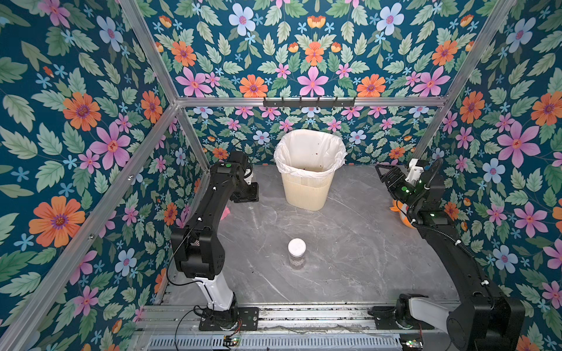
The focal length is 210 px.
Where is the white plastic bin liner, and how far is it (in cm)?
(305, 152), 98.7 cm
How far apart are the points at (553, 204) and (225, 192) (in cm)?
87.9
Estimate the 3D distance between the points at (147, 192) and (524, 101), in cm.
128.2
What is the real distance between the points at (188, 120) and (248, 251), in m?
0.682
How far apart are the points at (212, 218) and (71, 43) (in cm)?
57.1
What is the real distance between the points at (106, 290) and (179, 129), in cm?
69.1
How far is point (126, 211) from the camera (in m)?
0.709
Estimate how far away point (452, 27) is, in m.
0.751
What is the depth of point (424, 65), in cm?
84.7
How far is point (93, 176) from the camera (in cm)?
59.6
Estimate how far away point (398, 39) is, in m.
0.774
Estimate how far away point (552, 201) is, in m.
0.578
